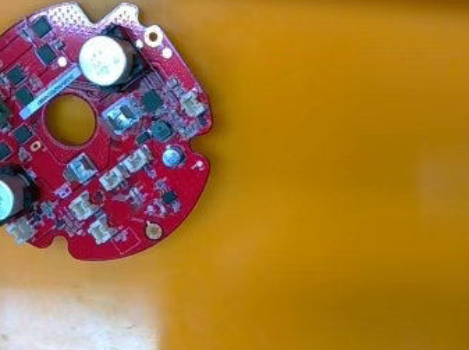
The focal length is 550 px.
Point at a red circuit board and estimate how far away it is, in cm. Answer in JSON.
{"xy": [148, 206], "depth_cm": 20.4}
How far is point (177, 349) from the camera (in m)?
0.247
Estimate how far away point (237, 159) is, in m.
0.211
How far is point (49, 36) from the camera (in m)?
0.189
